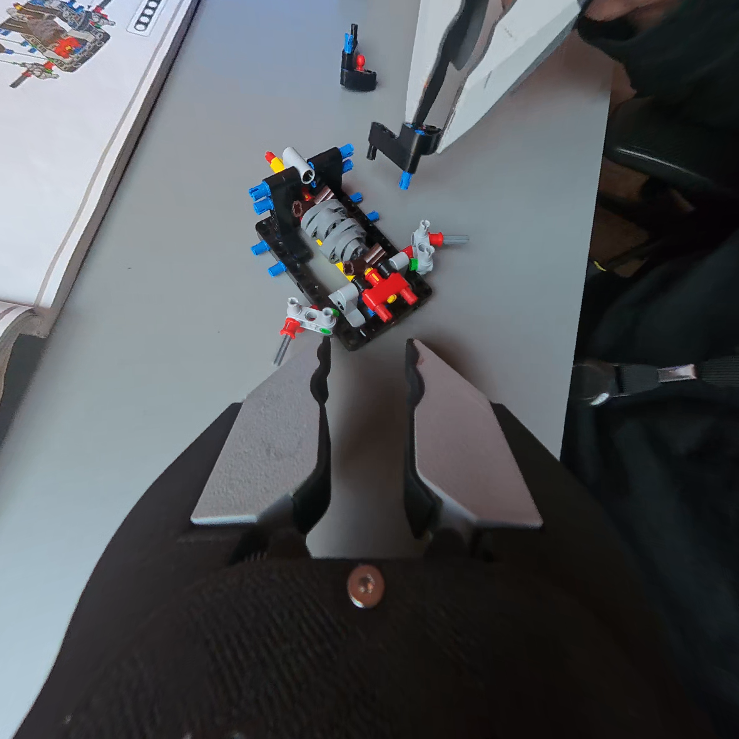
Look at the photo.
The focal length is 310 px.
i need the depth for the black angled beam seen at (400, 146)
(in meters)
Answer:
0.147m
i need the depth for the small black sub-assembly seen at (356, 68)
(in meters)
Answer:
0.208m
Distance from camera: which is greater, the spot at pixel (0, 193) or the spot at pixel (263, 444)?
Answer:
the spot at pixel (0, 193)
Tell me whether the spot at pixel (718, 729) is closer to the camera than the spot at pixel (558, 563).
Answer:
no
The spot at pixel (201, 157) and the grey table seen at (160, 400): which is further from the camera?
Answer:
the spot at pixel (201, 157)
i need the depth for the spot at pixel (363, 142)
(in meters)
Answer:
0.203m
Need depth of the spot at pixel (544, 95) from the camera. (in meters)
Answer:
0.239m
